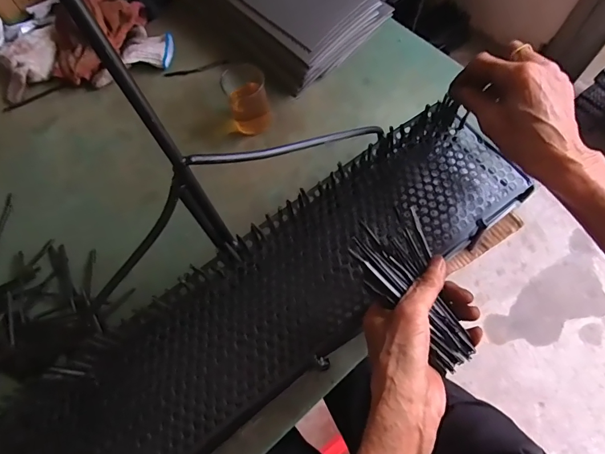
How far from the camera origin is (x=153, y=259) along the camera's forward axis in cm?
50.6

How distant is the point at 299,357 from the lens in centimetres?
38.2

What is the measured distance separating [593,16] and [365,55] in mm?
947

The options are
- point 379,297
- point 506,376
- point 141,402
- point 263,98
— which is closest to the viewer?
point 379,297

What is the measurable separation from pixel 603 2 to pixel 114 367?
1.442 m

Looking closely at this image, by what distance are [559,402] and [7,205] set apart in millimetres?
1214

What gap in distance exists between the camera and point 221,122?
1.993ft

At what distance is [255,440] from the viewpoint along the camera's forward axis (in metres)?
0.439

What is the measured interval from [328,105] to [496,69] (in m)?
0.287

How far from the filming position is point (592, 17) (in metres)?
1.158

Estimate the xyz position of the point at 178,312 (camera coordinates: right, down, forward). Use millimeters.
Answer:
(-127, 87, 411)

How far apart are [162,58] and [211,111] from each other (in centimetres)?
11.0

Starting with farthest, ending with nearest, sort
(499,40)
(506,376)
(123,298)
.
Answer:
(499,40) > (506,376) > (123,298)

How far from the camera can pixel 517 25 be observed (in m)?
1.328

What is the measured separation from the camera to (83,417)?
383 mm

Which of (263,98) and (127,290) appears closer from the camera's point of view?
(127,290)

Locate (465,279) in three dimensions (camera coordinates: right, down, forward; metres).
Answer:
(0.435, 0.140, 1.104)

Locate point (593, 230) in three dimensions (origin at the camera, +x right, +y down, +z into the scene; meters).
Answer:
(0.245, 0.003, 0.349)

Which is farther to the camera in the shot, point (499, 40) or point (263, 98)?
point (499, 40)

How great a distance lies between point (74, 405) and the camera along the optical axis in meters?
0.387

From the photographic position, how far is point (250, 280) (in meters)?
0.419

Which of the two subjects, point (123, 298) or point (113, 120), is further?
point (113, 120)

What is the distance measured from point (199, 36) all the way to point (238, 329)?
49.4cm
